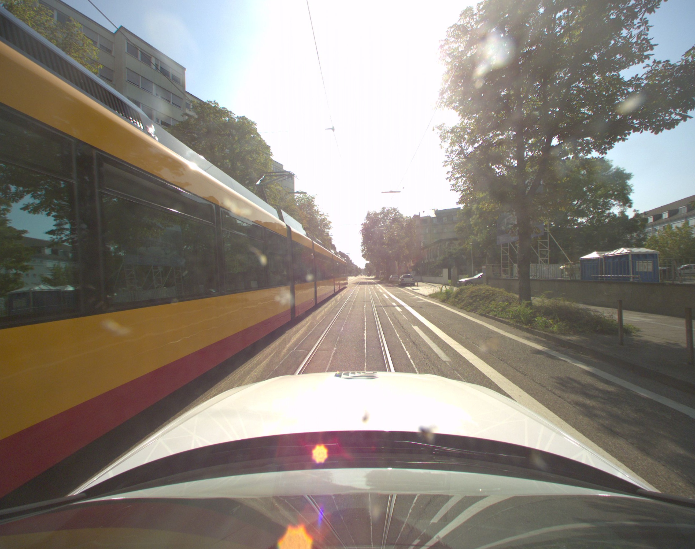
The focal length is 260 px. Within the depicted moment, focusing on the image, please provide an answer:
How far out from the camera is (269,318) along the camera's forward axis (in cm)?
560

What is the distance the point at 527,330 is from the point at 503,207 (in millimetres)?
4175

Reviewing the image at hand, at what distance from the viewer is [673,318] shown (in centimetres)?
757

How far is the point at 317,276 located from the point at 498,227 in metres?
14.8

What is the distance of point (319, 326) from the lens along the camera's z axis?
746 centimetres

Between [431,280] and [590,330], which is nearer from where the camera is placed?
[590,330]

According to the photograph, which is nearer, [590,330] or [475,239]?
[590,330]

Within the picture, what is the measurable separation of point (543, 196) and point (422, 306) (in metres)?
6.18

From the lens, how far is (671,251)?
45.2 metres

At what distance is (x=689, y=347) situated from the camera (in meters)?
4.93

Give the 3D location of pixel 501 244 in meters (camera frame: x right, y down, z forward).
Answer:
(10.76, -2.07, 18.84)

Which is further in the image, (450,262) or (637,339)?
(450,262)

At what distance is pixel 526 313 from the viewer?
762 cm

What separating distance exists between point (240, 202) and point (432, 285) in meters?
27.8

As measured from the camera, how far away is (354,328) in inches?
282

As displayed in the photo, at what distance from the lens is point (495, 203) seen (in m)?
9.25

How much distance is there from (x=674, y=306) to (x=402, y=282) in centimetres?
2413

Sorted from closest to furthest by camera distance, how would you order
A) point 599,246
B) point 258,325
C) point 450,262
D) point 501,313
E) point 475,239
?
point 258,325 < point 501,313 < point 599,246 < point 475,239 < point 450,262

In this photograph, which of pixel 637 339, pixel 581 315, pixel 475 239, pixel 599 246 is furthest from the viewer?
pixel 475 239

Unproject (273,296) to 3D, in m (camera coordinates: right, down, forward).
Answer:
(-1.78, 0.52, 5.88)

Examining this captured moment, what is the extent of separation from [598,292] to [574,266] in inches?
122

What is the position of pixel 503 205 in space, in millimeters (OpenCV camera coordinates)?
(5140, -2286, 8870)

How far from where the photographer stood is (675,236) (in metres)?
43.9
